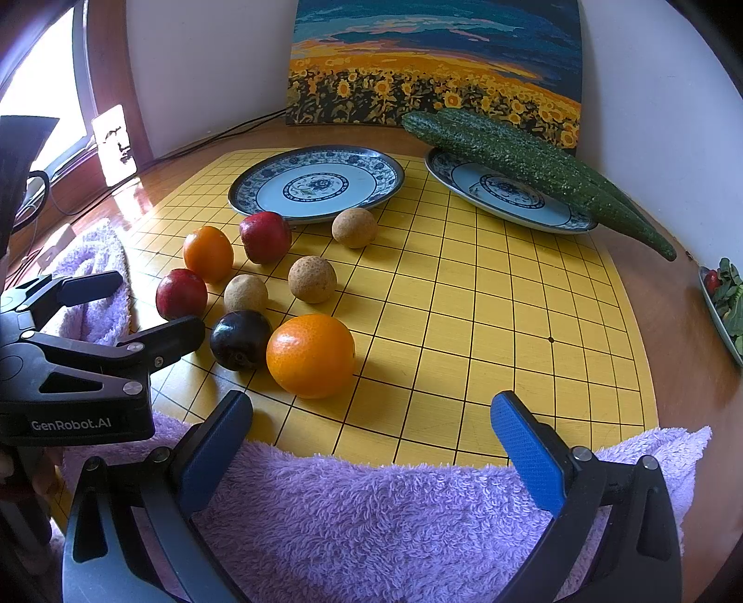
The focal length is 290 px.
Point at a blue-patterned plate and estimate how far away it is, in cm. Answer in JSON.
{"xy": [308, 185], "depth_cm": 22.8}
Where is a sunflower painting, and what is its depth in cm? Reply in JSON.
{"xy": [432, 70], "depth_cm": 31.5}
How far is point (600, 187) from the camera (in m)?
0.176
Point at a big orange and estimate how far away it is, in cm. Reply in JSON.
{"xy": [310, 350], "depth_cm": 9.8}
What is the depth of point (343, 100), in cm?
36.8
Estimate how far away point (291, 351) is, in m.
0.099
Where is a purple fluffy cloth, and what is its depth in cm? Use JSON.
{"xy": [318, 528], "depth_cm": 6.7}
